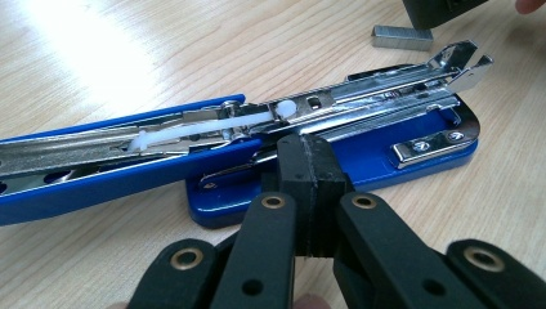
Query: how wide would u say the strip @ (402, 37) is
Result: 0.013 m
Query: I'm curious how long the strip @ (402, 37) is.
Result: 0.037 m
